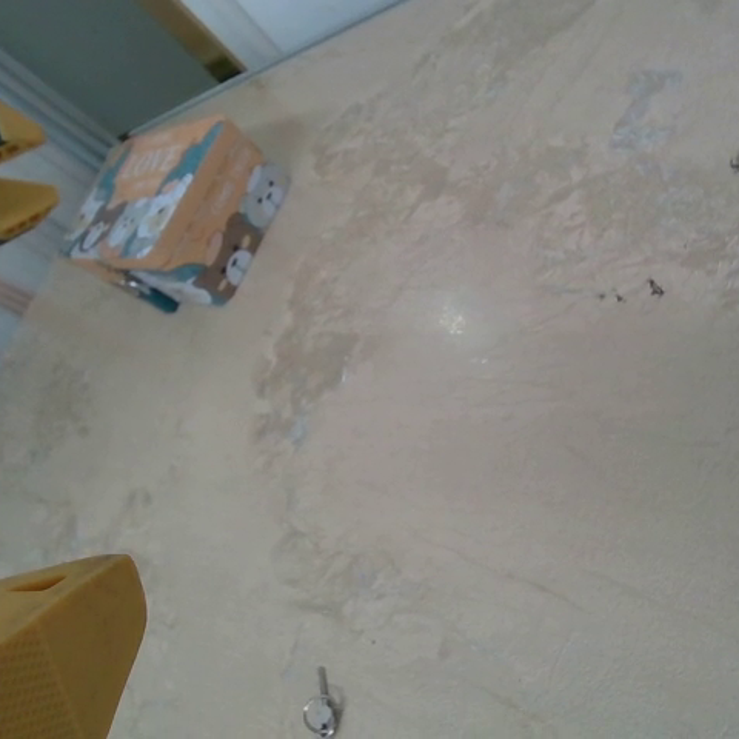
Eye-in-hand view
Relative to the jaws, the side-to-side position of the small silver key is 6 cm to the left.
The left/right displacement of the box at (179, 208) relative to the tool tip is 19 cm to the left.
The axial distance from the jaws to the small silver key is 10 cm.
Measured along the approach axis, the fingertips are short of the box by 36 cm.
